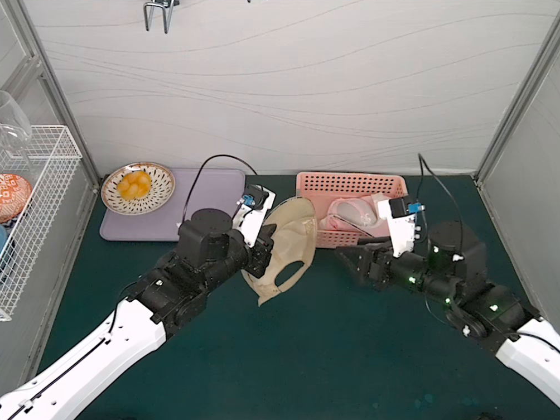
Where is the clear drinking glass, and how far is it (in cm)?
(9, 128), 69.8 cm
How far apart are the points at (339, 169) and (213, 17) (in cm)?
57.4
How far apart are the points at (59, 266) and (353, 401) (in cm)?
80.7
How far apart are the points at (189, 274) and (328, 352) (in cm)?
46.1
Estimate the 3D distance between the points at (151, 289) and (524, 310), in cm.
48.0
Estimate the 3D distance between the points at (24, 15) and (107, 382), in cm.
81.4
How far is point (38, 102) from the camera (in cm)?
99.0
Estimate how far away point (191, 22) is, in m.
0.891
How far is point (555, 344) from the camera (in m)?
0.487
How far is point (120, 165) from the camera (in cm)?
121.8
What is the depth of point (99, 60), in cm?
97.5
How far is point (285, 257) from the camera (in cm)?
93.3
